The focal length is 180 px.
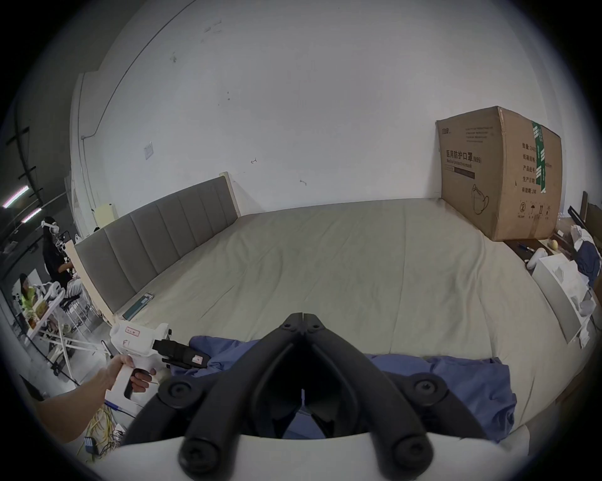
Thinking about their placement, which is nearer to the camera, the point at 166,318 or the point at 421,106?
the point at 166,318

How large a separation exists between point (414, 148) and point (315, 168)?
2.129 feet

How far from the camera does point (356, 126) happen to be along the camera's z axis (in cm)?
89.4

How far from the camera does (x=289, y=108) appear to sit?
941mm

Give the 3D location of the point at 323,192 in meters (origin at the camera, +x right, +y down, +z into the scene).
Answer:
(0.153, -0.324, 1.152)

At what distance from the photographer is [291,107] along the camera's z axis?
937mm

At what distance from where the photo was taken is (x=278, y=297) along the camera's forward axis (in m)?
0.45

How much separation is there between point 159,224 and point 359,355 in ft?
3.35

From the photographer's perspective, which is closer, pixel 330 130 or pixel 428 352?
pixel 428 352

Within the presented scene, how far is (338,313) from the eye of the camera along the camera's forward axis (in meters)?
0.36

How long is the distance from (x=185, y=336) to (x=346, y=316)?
0.41 meters

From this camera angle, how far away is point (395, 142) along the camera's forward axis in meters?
0.87

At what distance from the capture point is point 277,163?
114.7 cm

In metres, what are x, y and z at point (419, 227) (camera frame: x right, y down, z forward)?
(0.483, -0.054, 0.619)

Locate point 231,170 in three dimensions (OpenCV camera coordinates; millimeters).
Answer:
(-540, -552, 1267)

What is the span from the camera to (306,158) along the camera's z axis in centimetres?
107.9

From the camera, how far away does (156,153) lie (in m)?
1.39

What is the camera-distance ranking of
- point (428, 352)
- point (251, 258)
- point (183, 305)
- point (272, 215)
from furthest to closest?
1. point (272, 215)
2. point (251, 258)
3. point (183, 305)
4. point (428, 352)

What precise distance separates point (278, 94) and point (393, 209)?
1.01 metres

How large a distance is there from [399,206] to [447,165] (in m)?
0.41

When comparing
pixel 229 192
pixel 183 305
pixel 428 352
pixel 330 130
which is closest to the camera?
pixel 428 352

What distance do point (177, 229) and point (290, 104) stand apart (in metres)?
1.03

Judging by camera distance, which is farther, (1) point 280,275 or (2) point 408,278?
(1) point 280,275
